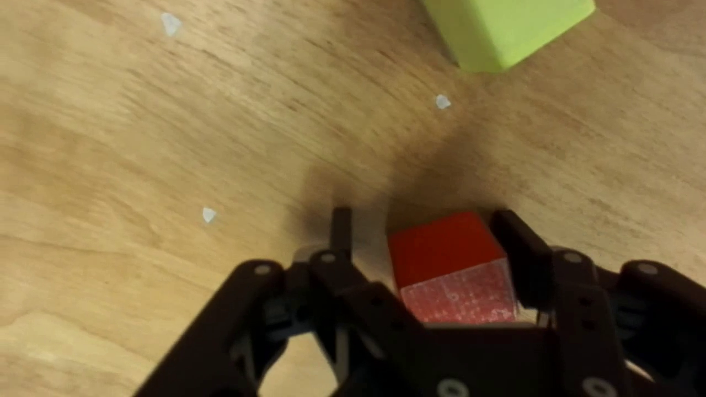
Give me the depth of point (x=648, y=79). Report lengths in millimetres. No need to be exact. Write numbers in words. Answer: One hundred forty-one millimetres
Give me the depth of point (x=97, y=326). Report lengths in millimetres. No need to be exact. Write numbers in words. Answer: One hundred eighty-three millimetres
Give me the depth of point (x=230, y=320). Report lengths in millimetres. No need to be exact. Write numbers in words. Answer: Ninety-four millimetres
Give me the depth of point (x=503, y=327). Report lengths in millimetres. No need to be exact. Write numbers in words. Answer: Ninety-six millimetres
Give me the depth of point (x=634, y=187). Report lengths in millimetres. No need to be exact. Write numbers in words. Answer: One hundred fifty-nine millimetres
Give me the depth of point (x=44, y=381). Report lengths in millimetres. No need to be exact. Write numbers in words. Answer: One hundred ninety-seven millimetres
